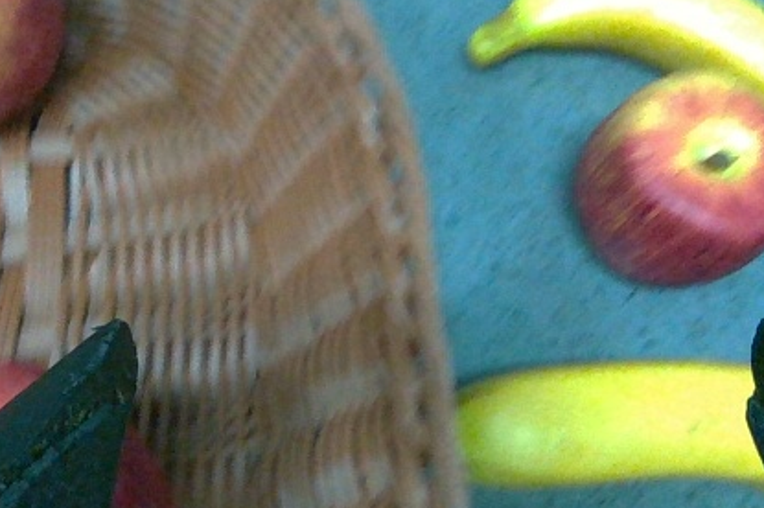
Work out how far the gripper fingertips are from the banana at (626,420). 0.132 meters.
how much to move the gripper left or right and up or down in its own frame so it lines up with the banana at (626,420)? Right 0.065 meters, down 0.093 meters.
